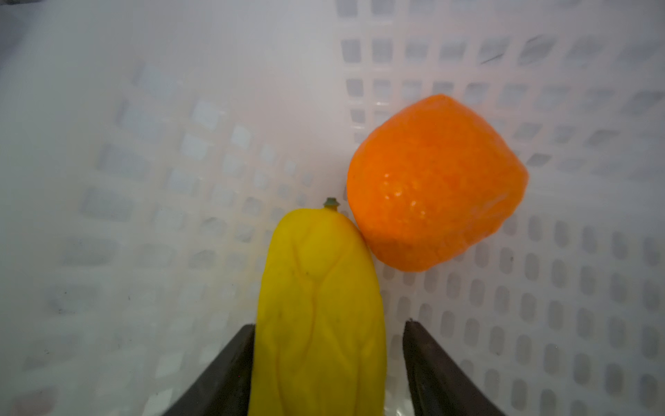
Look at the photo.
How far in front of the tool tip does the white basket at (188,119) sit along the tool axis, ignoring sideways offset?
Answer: around 0.007 m
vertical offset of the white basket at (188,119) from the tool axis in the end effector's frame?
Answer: up: 0.077 m
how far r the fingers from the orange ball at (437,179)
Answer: around 0.070 m
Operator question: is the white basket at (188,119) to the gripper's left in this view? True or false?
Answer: true
